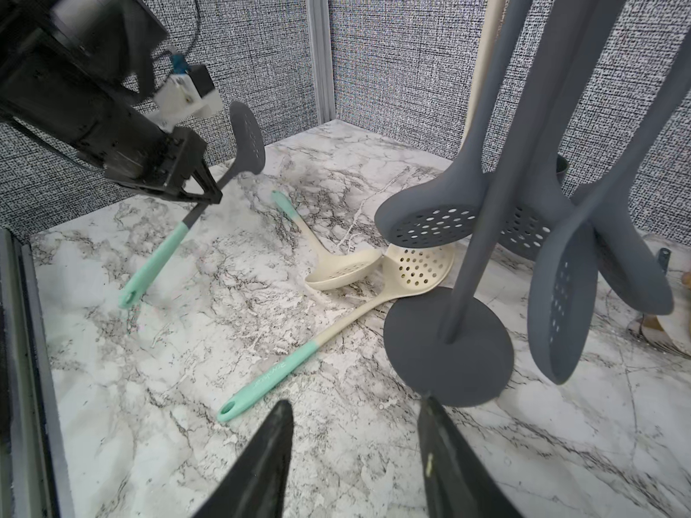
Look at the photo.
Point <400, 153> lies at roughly 69 cm from the camera.
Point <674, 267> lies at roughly 38 cm from the camera.
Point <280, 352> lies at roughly 34 cm from the camera.
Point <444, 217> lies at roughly 23 cm from the camera.
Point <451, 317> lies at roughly 30 cm from the camera.
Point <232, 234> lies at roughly 50 cm from the camera.
